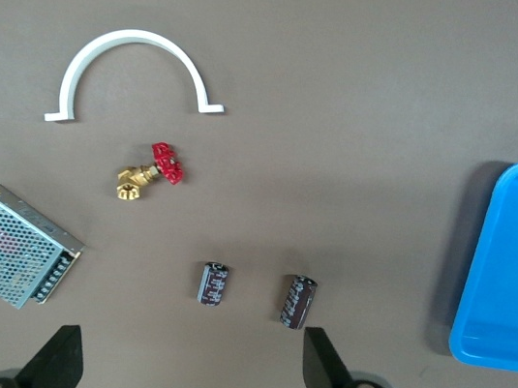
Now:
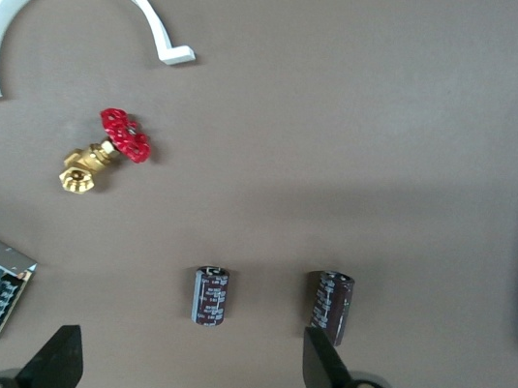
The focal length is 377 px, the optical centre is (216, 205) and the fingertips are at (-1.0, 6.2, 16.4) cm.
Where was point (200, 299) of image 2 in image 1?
[205, 286]
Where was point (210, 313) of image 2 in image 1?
[212, 297]
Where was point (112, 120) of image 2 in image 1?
[160, 153]
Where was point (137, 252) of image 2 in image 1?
[162, 246]
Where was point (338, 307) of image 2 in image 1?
[303, 302]
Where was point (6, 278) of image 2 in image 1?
[63, 254]
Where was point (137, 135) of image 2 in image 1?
[175, 164]
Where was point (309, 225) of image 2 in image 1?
[290, 240]
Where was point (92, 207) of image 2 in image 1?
[133, 210]
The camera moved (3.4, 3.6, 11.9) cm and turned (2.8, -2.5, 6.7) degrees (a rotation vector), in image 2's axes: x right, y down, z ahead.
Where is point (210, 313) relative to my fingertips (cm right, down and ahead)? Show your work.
In image 1: (212, 297)
Lens distortion: small
Corrected for the turn = (212, 297) rotated by (-2.8, 2.5, -6.7) degrees = (240, 316)
Disparity in x = 240 − 210 = 30 px
Pixels from centre = 240 − 216 = 24 px
Depth = (focal length × move right − pixels from centre × move ahead) ÷ disparity = (377 × 3.4 − 24 × 11.9) ÷ 30 = (1281.8 − 285.6) ÷ 30 = 996.2 ÷ 30 = 33.2 cm
Right of the camera = (x − centre x) × depth ÷ focal length = (210 − 216) × 33.2 ÷ 377 = -0.5 cm
Down from the camera = (y − centre y) × depth ÷ focal length = (313 − 205) × 33.2 ÷ 377 = 9.5 cm
From the fingertips = (right, down, depth) − fingertips = (-0.5, 9.5, 33.2) − (-1.0, 6.2, 16.4) = (0.5, 3.3, 16.8) cm
Between the fingers? no
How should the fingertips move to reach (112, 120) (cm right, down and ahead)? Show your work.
In image 1: (160, 153)
Lens distortion: small
Corrected for the turn = (160, 153) rotated by (-2.8, 2.5, -6.7) degrees = (172, 178)
Disparity in x = 172 − 112 = 60 px
Pixels from centre = 172 − 216 = -44 px
Depth = (focal length × move right − pixels from centre × move ahead) ÷ disparity = (377 × 3.4 − (-44) × 11.9) ÷ 60 = (1281.8 − (-523.6)) ÷ 60 = 1805.4 ÷ 60 = 30.1 cm
Right of the camera = (x − centre x) × depth ÷ focal length = (112 − 216) × 30.1 ÷ 377 = -8.3 cm
Down from the camera = (y − centre y) × depth ÷ focal length = (120 − 205) × 30.1 ÷ 377 = -6.8 cm
From the fingertips = (right, down, depth) − fingertips = (-8.3, -6.8, 30.1) − (-1.0, 6.2, 16.4) = (-7.3, -13.0, 13.7) cm
Between the fingers? no
